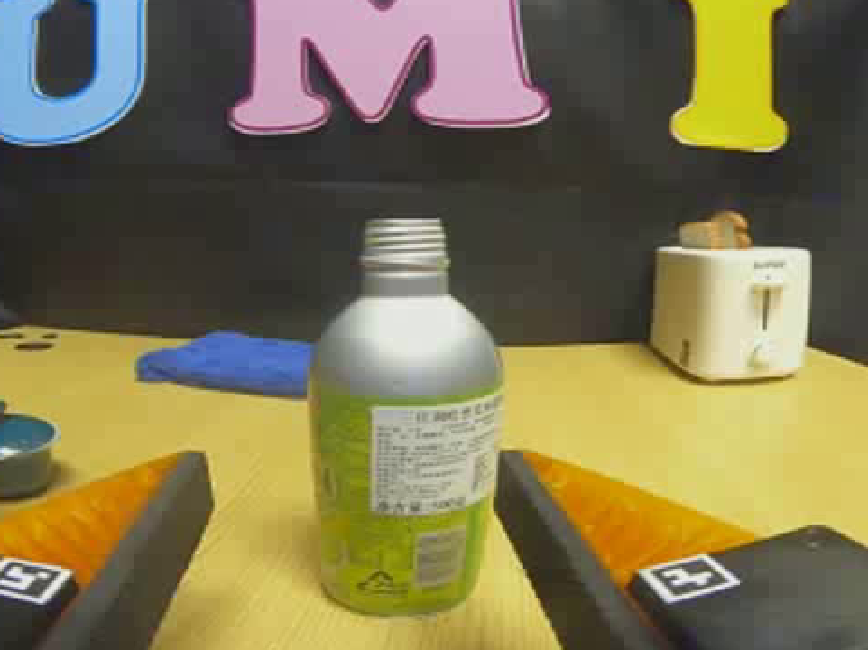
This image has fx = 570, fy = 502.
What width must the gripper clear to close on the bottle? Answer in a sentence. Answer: A gripper closing on the bottle needs an opening of about 6.0 centimetres.
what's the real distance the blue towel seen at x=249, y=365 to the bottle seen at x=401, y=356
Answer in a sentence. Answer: Going straight from the blue towel seen at x=249, y=365 to the bottle seen at x=401, y=356 covers 41.1 centimetres.
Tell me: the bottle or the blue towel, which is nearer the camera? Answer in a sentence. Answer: From the camera's viewpoint, the closer of the bottle and the blue towel is the bottle.
